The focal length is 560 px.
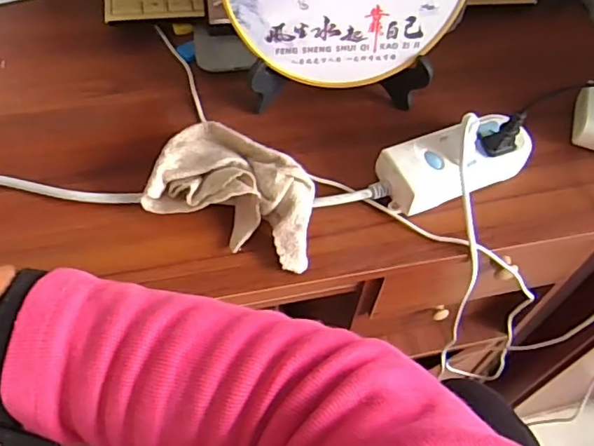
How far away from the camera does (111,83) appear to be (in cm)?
51.9

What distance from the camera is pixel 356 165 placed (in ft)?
1.560

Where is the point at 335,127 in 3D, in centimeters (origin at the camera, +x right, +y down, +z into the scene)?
(3.4, -8.5, 50.3)

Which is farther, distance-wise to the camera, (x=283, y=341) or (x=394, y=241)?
(x=394, y=241)

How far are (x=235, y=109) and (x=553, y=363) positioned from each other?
2.171 ft

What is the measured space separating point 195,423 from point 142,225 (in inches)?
8.05

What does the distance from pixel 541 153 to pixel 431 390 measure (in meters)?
0.324

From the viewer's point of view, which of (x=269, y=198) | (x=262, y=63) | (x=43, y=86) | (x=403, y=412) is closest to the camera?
(x=403, y=412)

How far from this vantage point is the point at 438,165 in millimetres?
445

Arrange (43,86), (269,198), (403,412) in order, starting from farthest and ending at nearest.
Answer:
(43,86) → (269,198) → (403,412)

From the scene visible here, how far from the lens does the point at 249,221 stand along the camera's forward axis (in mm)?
423

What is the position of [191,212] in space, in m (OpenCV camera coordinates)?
(-0.080, -0.008, 0.428)

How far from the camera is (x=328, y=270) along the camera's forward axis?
423 millimetres

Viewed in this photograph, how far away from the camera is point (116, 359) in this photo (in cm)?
26.1

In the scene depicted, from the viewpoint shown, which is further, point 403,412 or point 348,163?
point 348,163

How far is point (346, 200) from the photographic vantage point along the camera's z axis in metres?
0.442

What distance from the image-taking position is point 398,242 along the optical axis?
1.451 feet

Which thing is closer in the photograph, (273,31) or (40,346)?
(40,346)

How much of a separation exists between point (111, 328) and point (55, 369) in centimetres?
3.1

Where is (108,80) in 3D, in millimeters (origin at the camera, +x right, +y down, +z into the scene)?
(-174, -131, 521)

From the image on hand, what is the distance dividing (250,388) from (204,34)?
400 mm

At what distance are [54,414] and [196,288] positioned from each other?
149 mm

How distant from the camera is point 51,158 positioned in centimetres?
46.2
